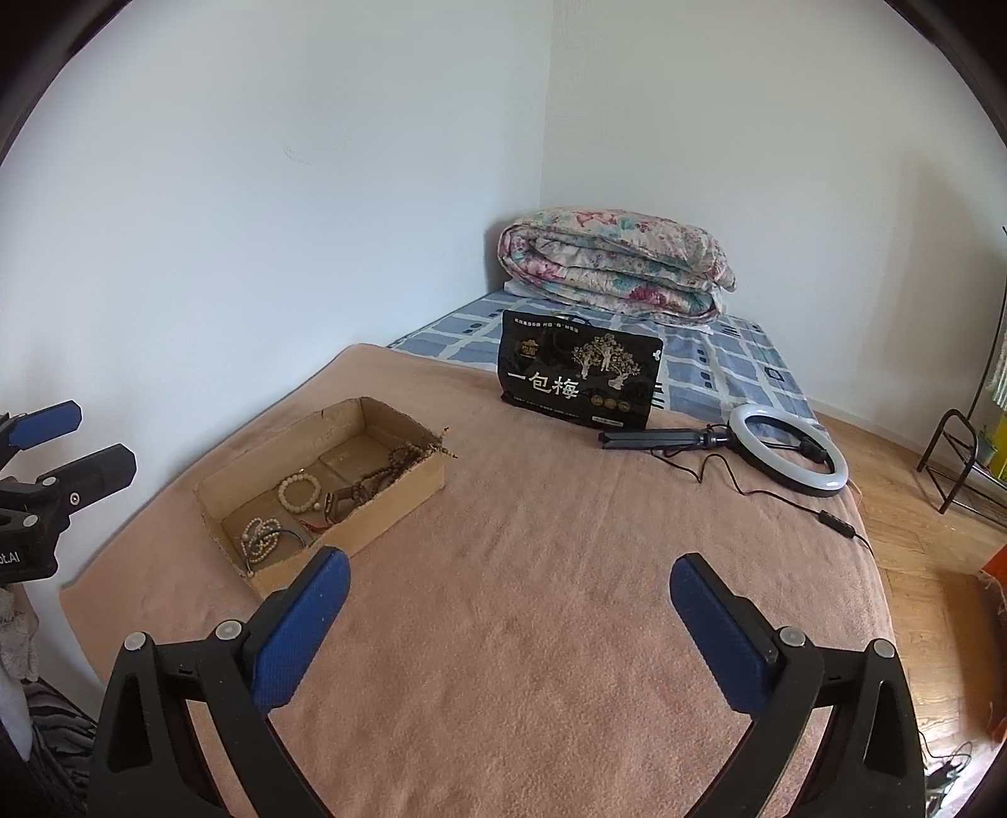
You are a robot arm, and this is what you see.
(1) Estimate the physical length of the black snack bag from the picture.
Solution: 9.3 inches
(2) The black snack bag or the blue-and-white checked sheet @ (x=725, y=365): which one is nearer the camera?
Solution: the black snack bag
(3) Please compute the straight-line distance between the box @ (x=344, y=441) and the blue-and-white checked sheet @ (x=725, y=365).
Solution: 35.4 inches
